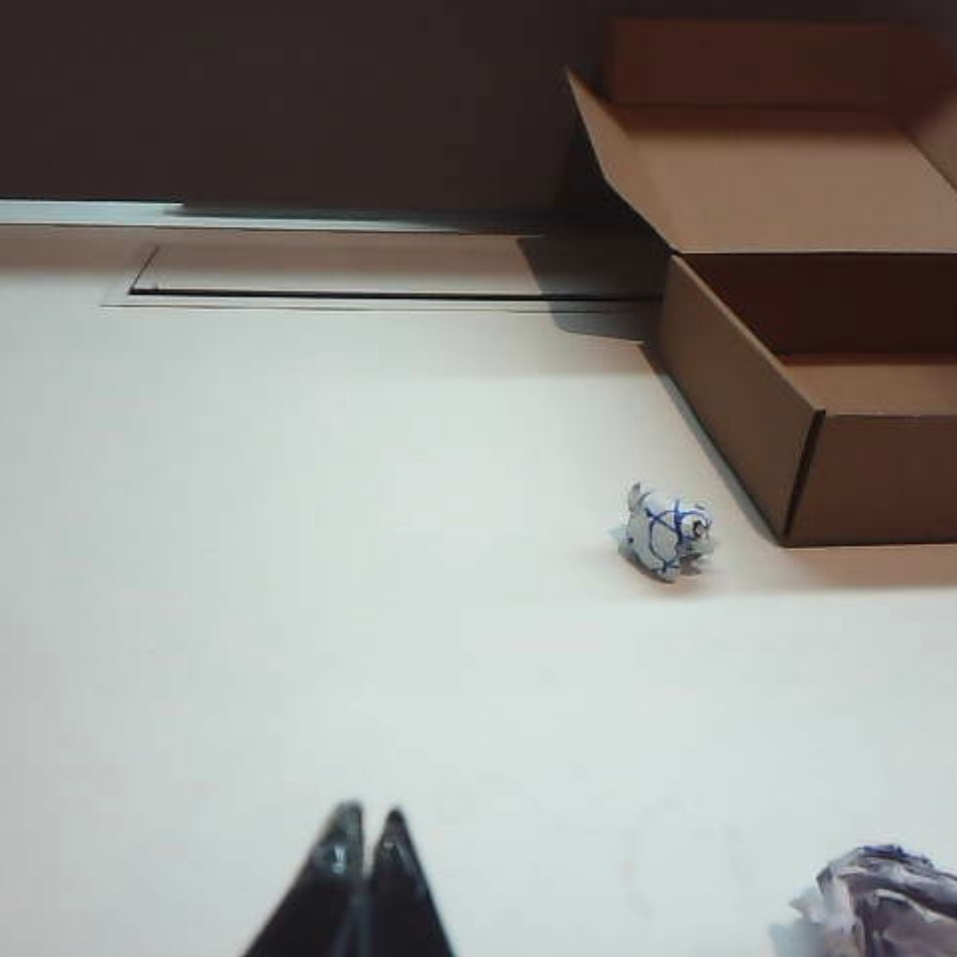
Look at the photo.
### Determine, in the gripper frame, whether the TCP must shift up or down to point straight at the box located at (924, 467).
down

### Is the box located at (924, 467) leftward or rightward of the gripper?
right

